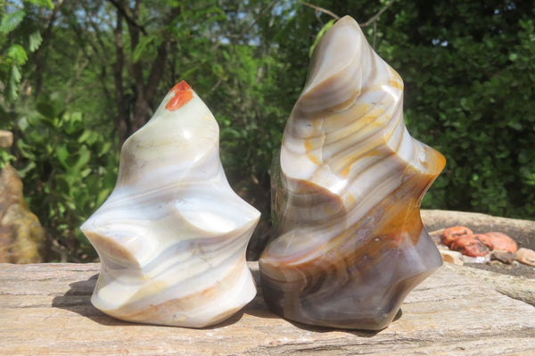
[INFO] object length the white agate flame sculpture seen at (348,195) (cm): 15.3
